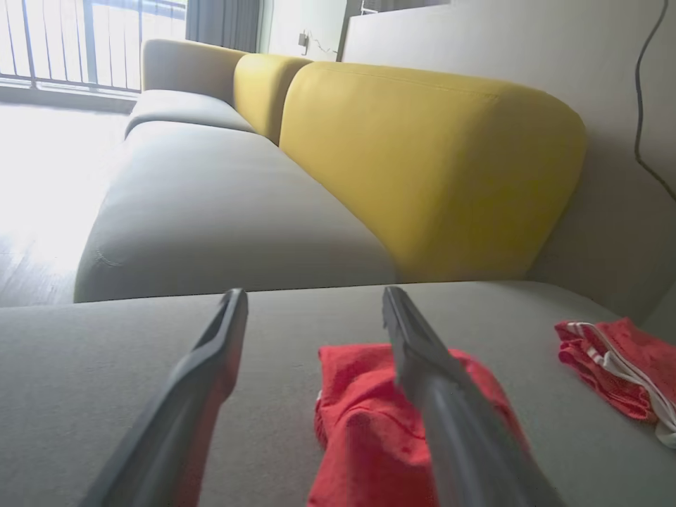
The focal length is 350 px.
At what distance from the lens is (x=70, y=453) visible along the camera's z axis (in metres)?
0.211

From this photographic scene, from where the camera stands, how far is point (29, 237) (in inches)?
39.67

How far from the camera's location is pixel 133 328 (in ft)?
1.063

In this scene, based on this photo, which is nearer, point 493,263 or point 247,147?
point 493,263

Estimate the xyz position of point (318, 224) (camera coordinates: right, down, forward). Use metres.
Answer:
(-0.040, -0.057, 0.687)

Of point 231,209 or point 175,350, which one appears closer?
point 175,350

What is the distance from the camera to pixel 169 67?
212.0 cm

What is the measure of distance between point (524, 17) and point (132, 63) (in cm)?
308.6

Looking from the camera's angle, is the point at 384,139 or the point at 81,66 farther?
the point at 81,66

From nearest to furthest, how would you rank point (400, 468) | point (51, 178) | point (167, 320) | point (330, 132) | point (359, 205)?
point (400, 468), point (167, 320), point (359, 205), point (330, 132), point (51, 178)

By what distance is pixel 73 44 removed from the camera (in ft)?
8.180

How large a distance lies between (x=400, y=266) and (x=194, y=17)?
3042 mm

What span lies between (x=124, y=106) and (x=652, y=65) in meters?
3.227

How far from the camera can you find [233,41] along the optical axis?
9.326ft

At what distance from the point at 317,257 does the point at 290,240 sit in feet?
0.189

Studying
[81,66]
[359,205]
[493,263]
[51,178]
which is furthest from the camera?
[81,66]

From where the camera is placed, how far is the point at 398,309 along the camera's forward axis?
9.5 centimetres

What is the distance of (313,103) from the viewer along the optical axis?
3.777 ft

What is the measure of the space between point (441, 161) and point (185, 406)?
25.68 inches

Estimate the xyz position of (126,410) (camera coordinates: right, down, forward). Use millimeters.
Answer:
(-157, 117, 245)

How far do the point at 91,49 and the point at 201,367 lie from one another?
3612mm

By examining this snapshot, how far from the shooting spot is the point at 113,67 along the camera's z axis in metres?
2.684

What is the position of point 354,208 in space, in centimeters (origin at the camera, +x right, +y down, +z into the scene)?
(4.1, -11.5, 89.0)
